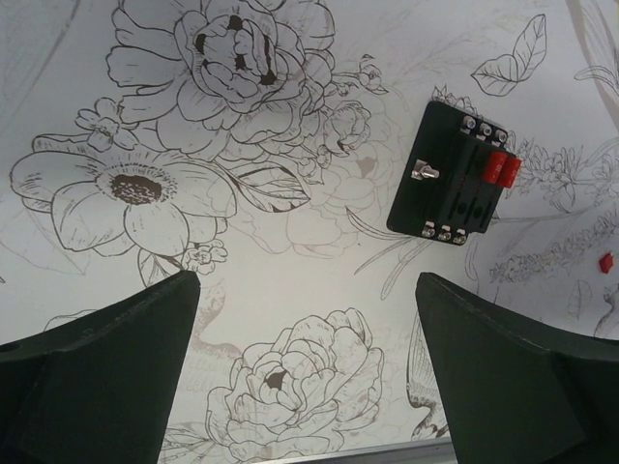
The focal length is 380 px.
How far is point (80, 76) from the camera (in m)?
0.163
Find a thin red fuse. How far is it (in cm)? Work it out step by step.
Position in the image: (497, 159)
Opposite edges: (487, 182), (500, 152)
Size in the image = √((500 - 487)² + (182 - 152)²) = 33 px
Physical size ≈ 2.0 cm
Distance = focal length × physical size / size in the image = 380 × 2.0 / 33 = 23.0 cm
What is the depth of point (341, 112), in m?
0.214
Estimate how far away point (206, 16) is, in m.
0.174
